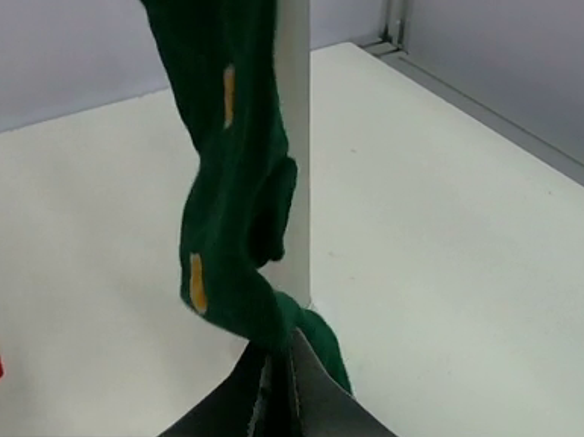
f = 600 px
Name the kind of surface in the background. A plain, off-white flat surface
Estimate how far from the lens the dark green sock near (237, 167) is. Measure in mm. 137
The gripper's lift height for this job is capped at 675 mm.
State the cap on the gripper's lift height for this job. The lift height is capped at 675 mm.
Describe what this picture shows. A dark green piece of fabric with yellow-orange marks hangs from dark gripper fingers above a pale surface.
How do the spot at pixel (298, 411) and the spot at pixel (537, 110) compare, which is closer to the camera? spot at pixel (298, 411)
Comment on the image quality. The image is somewhat soft and low in detail, though the main shapes are clear.
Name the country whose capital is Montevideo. Montevideo is the capital of Uruguay.
